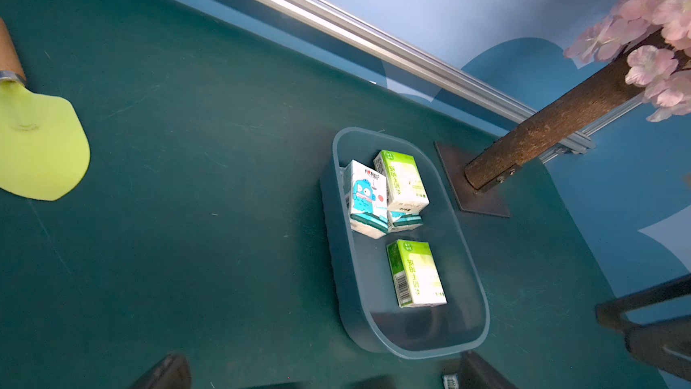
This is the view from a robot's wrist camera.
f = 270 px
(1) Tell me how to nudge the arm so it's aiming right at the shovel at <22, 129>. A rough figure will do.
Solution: 10in to the left and 1in up to line up with the shovel at <22, 129>.
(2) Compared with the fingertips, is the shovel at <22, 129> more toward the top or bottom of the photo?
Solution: The shovel at <22, 129> is nearer the top of the photo than the fingertips.
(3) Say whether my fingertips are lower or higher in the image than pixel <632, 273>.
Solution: In the image, the fingertips appear lower than pixel <632, 273>.
